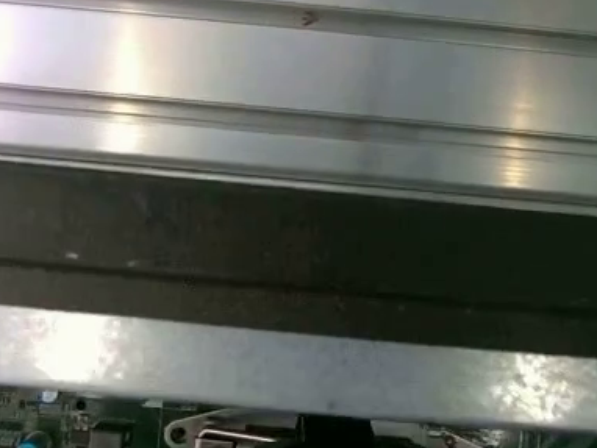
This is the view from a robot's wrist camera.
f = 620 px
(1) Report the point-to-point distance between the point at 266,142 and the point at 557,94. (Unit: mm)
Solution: The real-world distance between the point at 266,142 and the point at 557,94 is approximately 113 millimetres.
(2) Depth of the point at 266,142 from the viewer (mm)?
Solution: From the lens, the point at 266,142 is about 231 millimetres away.
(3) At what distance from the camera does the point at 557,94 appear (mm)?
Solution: The point at 557,94 lies at roughly 235 millimetres from the camera.
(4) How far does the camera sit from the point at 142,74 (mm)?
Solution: From the look of it, the point at 142,74 is 227 millimetres from the camera.
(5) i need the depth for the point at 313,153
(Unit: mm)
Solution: The point at 313,153 has a depth from the camera of 232 millimetres.
